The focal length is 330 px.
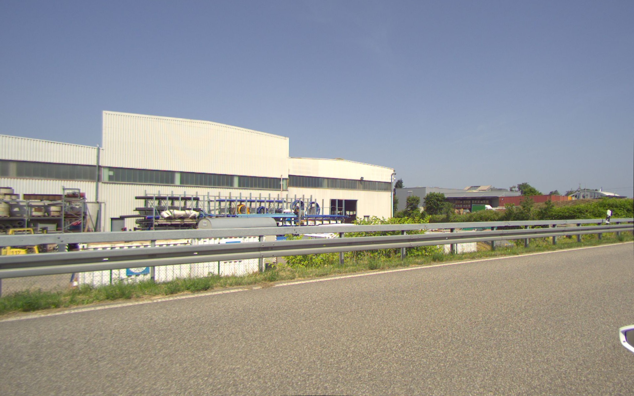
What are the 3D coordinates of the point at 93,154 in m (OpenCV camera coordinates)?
(-21.37, -4.19, 30.72)

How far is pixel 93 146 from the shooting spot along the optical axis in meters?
30.7

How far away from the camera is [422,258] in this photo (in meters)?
8.10

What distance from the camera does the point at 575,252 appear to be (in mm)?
9797

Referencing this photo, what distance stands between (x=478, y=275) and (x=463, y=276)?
1.17 feet

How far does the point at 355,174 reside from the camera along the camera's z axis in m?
49.2

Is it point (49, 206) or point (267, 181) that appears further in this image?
point (267, 181)

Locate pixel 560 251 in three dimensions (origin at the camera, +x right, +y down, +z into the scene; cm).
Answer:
(730, 151, 985)

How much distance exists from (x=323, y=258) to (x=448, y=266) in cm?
350

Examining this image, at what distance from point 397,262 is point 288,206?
97.9ft

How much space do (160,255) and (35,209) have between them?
30.6 meters

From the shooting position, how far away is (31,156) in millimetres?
28230

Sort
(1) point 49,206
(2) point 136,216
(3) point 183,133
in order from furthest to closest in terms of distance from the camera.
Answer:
(3) point 183,133, (2) point 136,216, (1) point 49,206

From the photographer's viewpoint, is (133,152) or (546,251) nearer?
(546,251)

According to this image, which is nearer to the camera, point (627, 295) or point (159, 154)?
point (627, 295)

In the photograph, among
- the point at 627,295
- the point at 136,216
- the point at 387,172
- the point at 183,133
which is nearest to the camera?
the point at 627,295

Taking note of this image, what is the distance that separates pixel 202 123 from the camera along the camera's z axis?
119 feet

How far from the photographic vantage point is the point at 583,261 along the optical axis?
330 inches

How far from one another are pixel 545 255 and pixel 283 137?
36180mm

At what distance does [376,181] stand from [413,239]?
44075 mm

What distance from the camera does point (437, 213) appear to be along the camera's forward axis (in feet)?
170

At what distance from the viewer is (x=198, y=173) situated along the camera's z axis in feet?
119

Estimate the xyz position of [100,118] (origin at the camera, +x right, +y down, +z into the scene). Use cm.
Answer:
(-2084, -749, 3101)
